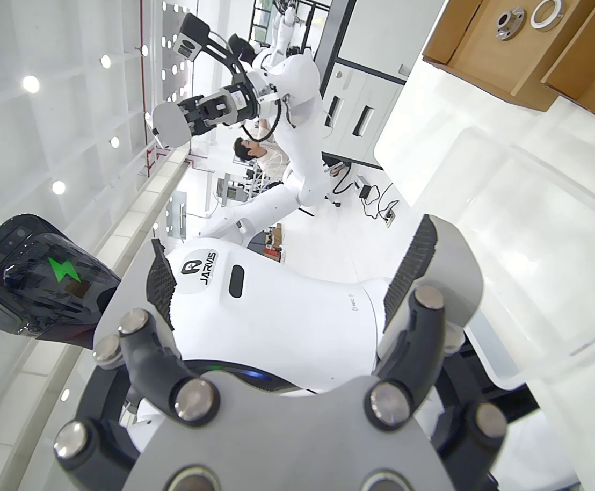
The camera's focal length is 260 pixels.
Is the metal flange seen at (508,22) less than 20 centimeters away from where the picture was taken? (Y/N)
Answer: N
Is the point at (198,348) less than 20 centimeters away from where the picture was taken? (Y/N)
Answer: N
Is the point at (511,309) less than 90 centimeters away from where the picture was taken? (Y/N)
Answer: Y
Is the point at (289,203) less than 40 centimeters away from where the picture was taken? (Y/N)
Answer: N
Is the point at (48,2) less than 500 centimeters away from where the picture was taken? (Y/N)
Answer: Y
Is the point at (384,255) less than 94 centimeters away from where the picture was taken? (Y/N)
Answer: N
